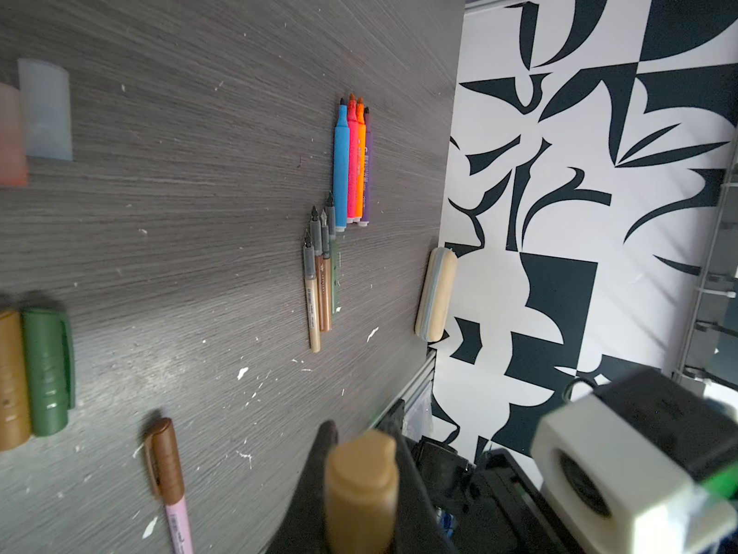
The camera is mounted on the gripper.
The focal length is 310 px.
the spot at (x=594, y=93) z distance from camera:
571 mm.
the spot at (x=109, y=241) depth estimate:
159 mm.
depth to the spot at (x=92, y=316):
159 mm.
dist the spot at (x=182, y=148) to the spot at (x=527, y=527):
259 mm.
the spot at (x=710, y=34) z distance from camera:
494 mm.
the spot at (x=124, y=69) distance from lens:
151 mm.
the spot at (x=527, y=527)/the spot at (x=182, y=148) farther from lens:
The spot at (x=182, y=148).
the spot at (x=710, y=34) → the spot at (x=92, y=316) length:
847 mm.
